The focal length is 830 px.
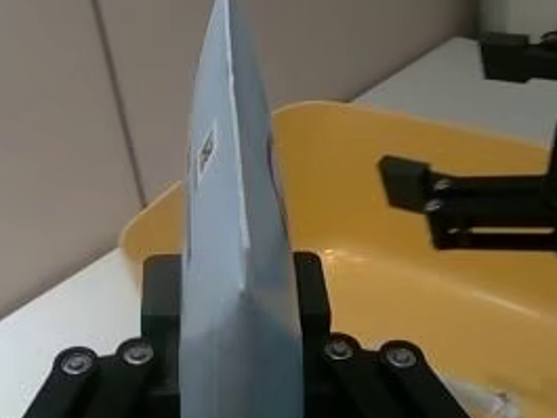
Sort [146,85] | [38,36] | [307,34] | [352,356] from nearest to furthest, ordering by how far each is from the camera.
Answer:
[352,356] < [38,36] < [146,85] < [307,34]

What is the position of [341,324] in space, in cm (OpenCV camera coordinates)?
(4.1, 7.7, 56.1)

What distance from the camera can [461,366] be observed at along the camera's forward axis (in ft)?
1.722

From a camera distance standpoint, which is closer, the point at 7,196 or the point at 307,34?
the point at 7,196

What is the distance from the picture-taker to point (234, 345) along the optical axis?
0.137 m

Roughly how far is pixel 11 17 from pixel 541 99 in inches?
20.31

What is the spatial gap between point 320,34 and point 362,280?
29.5 centimetres

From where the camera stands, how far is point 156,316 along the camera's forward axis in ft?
0.519

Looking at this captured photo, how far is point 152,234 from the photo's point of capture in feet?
1.601

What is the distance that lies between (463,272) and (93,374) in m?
0.450

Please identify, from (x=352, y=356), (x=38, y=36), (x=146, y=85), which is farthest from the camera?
(x=146, y=85)

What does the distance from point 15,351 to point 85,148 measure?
0.526 ft

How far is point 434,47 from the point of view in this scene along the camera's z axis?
0.941 m

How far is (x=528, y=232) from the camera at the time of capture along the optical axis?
0.252 meters

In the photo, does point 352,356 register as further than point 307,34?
No

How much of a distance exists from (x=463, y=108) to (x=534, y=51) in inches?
21.87

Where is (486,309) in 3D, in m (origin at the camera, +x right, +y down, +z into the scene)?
(0.135, 0.066, 0.557)

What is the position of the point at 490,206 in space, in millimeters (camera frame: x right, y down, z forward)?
(61, -1, 246)

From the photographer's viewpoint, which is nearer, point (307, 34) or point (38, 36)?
point (38, 36)

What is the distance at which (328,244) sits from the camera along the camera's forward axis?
61.0cm

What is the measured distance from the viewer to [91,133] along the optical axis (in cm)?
62.0

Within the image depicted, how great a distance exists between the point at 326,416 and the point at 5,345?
1.550 feet

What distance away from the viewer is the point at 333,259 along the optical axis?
1.996 feet
